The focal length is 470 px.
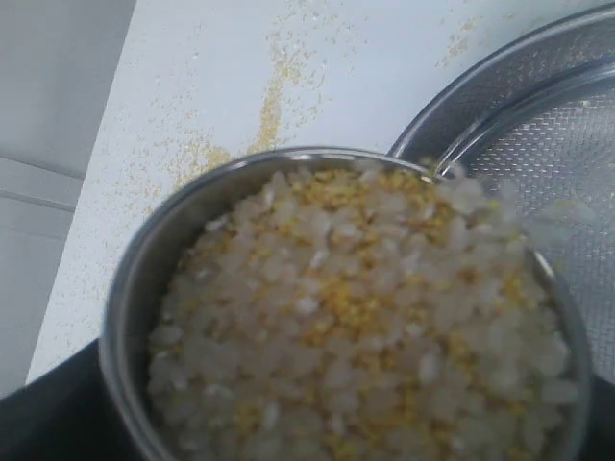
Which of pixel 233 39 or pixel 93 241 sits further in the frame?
pixel 93 241

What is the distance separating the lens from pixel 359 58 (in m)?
0.314

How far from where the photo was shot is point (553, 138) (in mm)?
214

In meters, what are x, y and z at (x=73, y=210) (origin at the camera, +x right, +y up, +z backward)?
(-0.457, -0.003, -0.937)

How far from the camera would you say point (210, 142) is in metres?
0.393

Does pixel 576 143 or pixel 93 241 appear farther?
pixel 93 241

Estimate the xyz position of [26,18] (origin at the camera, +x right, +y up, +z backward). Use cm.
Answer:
(-48.7, 33.2, -83.2)

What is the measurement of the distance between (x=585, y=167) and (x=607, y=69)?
0.045 metres

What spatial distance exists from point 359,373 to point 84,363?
0.044 metres

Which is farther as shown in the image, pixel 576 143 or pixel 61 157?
pixel 61 157

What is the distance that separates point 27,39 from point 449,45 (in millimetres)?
826

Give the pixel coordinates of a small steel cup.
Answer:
[143,259]

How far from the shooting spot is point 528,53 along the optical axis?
0.200m

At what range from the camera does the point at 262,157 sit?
4.04 inches

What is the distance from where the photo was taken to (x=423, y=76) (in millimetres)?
280

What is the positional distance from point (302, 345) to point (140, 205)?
389 millimetres

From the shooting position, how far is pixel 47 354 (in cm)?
48.4

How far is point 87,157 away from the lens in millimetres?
946
